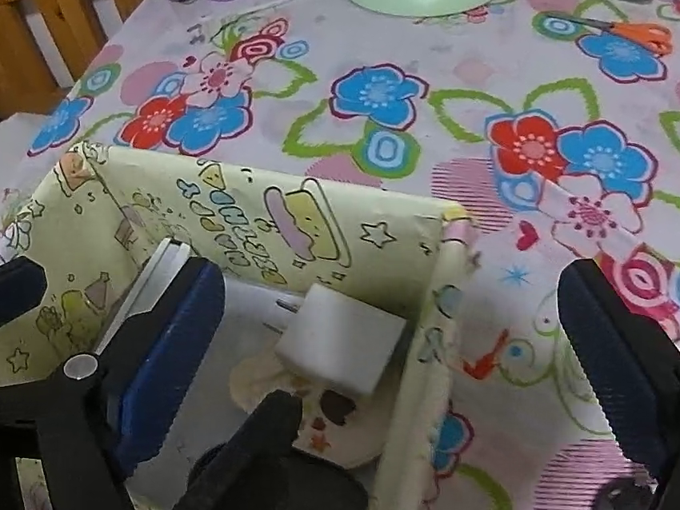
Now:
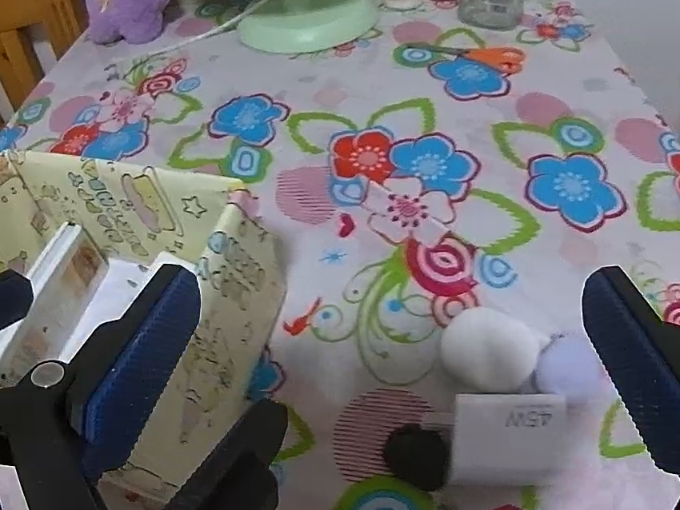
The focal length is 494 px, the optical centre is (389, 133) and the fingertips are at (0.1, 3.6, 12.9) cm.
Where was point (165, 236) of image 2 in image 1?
[319, 265]
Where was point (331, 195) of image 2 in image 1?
[501, 196]
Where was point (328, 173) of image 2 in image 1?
[491, 167]
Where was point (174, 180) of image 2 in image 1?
[348, 198]
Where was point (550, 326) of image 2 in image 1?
out of view
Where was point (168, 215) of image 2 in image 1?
[332, 241]
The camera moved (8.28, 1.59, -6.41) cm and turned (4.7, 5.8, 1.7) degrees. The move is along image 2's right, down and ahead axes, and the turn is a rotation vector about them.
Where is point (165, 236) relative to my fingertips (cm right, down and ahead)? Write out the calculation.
In image 1: (319, 265)
Lens distortion: too large to triangulate
Depth by eye ≈ 26.7 cm
Right of the camera ≈ -13.3 cm
Down from the camera ≈ 6.1 cm
Offset = (right, down, depth) - fingertips = (-13.3, 6.1, 26.7) - (0.1, 3.6, 12.9) = (-13.4, 2.5, 13.8) cm
Between the fingers? no
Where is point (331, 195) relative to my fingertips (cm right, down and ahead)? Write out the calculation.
In image 1: (501, 196)
Lens distortion: small
Without the rotation = (501, 196) rotated by (-4.7, -5.8, -1.7) degrees = (453, 234)
Parallax in x = 453 - 331 = 122 px
Pixels from centre = 453 - 389 = 64 px
Depth = (focal length · move right - pixels from centre · move ahead) / parallax = (494 · 8.28 - 64 · (-6.41)) / 122 = (4090.32 - (-410.24)) / 122 = 4500.56 / 122 = 36.9 cm
Right of the camera = (x - centre x) · depth / focal length = (331 - 389) · 36.9 / 494 = -4.3 cm
Down from the camera = (y - centre y) · depth / focal length = (195 - 133) · 36.9 / 494 = 4.6 cm
Offset = (right, down, depth) - fingertips = (-4.3, 4.6, 36.9) - (0.1, 3.6, 12.9) = (-4.4, 1.0, 24.0) cm
Between the fingers? no
